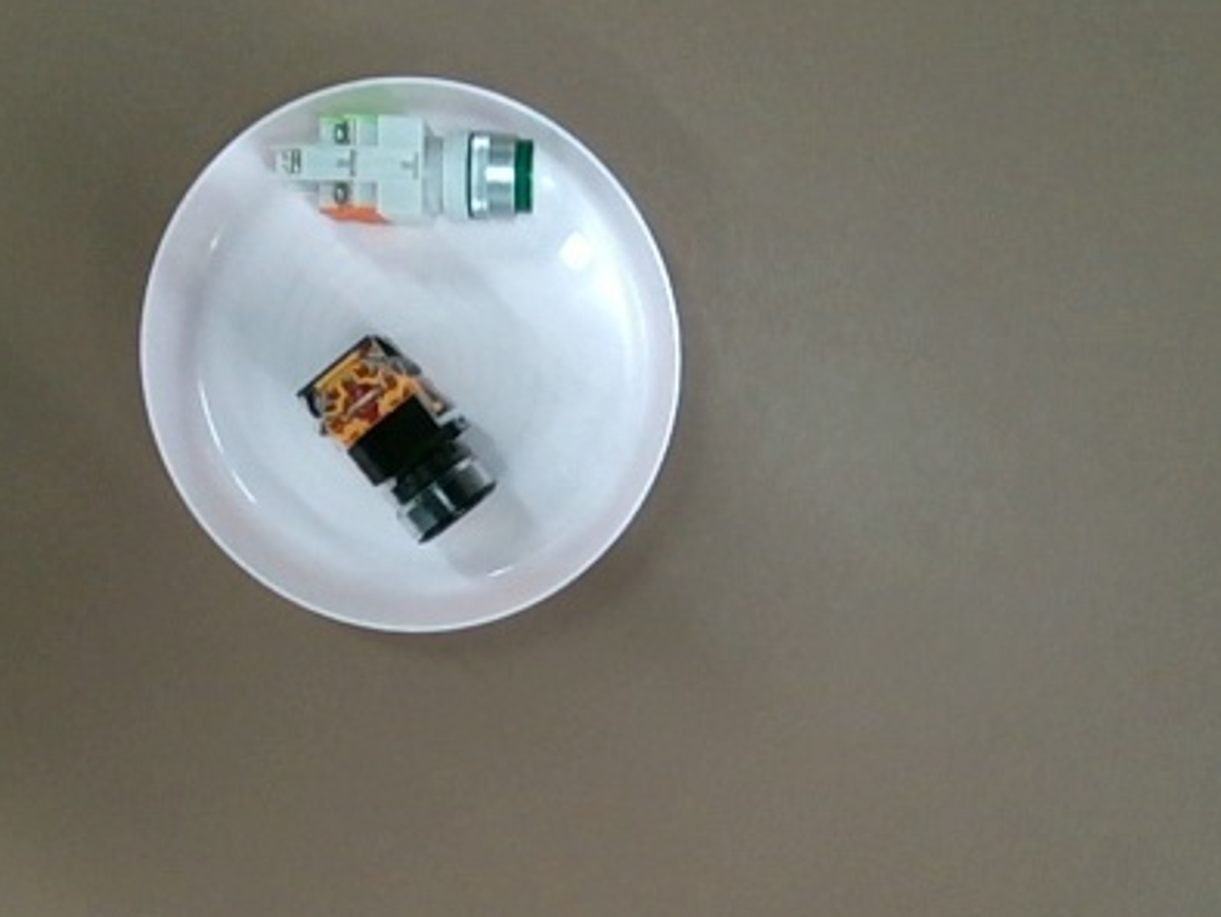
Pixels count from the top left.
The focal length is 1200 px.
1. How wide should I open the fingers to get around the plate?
I'd say 18.4 centimeters.
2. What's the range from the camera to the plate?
41.0 centimeters from the camera.
